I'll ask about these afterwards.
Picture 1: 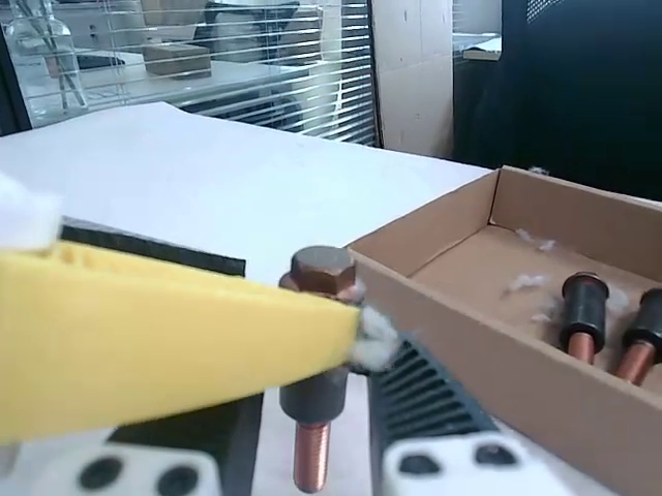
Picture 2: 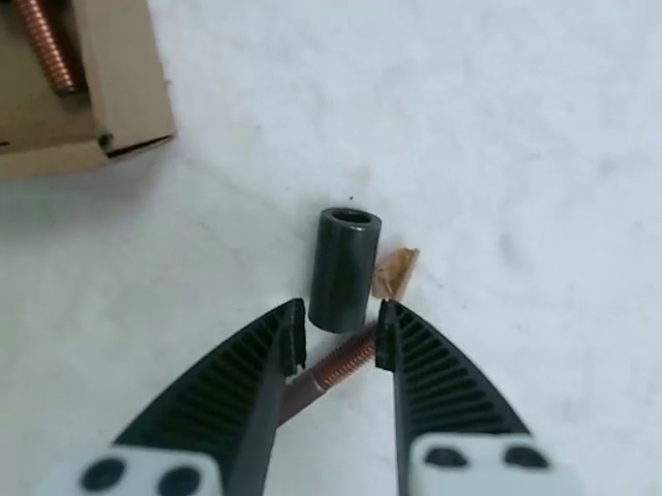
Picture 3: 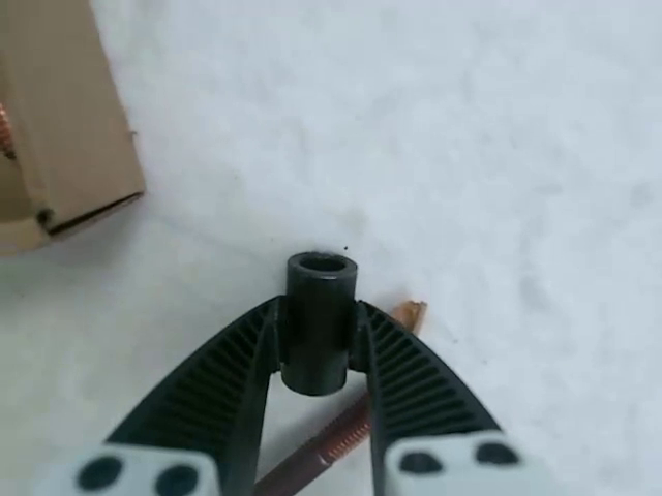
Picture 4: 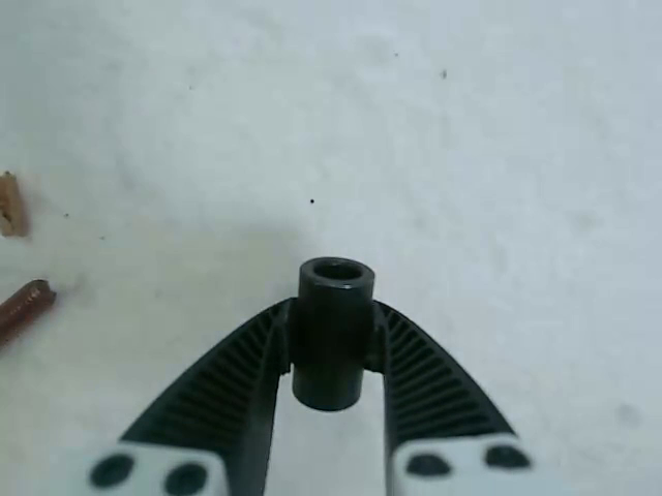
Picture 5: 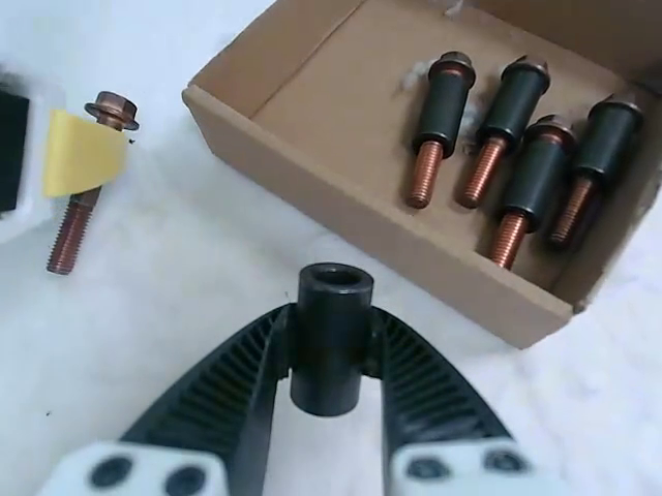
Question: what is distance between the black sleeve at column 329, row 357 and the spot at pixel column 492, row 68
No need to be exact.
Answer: Best guess: 17 centimeters.

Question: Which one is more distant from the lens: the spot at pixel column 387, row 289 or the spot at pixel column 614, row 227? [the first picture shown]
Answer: It would be the spot at pixel column 614, row 227.

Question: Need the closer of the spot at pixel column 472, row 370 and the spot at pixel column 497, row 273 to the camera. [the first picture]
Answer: It looks like the spot at pixel column 472, row 370 is nearer.

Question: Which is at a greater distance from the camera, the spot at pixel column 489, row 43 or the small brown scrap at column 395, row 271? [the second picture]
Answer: Probably the small brown scrap at column 395, row 271.

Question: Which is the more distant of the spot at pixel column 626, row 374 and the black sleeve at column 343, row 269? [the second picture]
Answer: The spot at pixel column 626, row 374 is the more distant one.

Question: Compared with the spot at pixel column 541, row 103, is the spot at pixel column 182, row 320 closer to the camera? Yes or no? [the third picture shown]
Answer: no

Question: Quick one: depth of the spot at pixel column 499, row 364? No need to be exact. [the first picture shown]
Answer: 17 centimeters, roughly.

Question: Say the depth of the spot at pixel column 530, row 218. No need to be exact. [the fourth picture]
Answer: 14 centimeters.

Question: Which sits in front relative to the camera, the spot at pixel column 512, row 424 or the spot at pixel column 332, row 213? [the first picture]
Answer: The spot at pixel column 512, row 424 is nearer the lens.

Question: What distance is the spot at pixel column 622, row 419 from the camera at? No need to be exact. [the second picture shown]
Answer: Depth: 16 centimeters.

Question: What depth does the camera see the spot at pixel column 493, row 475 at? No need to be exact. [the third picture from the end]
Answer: Maybe 7 centimeters.

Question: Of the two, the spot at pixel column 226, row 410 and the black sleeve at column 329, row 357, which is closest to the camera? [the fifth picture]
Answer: The spot at pixel column 226, row 410 is closer.

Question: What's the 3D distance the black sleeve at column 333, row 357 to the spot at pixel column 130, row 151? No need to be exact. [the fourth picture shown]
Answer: My estimate is 8 centimeters.

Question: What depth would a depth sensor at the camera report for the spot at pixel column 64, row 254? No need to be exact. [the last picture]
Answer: Roughly 18 centimeters from the viewpoint.

